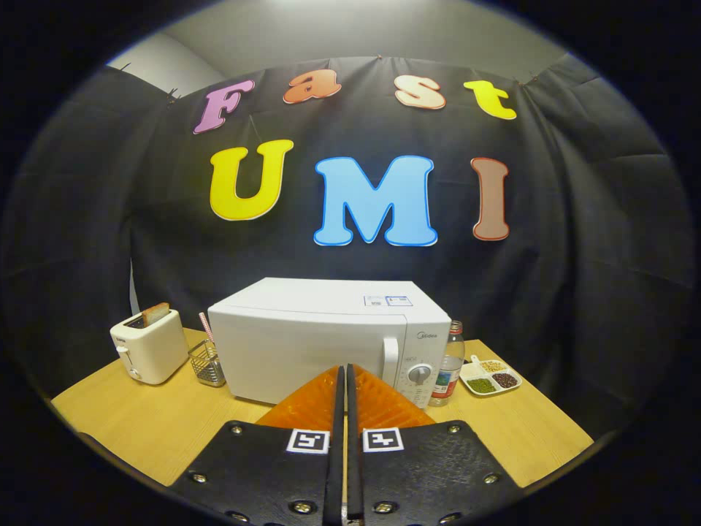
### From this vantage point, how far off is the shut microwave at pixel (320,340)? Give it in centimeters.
33.0

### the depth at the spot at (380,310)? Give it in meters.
0.370

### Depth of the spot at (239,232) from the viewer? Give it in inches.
27.5

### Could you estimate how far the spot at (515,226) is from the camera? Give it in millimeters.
632

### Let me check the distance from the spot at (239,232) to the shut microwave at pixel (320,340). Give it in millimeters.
539

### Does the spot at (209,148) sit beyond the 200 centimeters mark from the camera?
no

